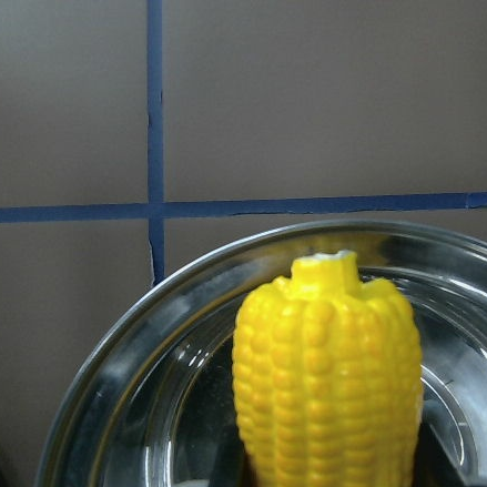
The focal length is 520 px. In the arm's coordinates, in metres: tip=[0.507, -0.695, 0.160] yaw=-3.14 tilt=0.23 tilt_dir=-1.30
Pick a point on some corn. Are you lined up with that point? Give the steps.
Corn: at (326, 354)
Spot straight below the gripper: (326, 453)
Gap right in the image: about 0.001 m
Gap up in the image: about 0.032 m
Image right, in the arm's axes = (cos(yaw), sin(yaw)) = (cos(-3.14), sin(-3.14)) = (-1.000, -0.002)
Image up, in the arm's axes = (-sin(yaw), cos(yaw)) = (0.002, -1.000)
Move = gap right * image right + gap up * image up = 0.001 * (-1.000, -0.002) + 0.032 * (0.002, -1.000) = (-0.001, -0.032) m
Target = tip + move = (0.507, -0.695) + (-0.001, -0.032) = (0.506, -0.727) m
Length of the move = sqrt((-0.001)^2 + (-0.032)^2) = 0.032 m
Lined up (within 0.02 m)? 0.032 >= 0.02, so no
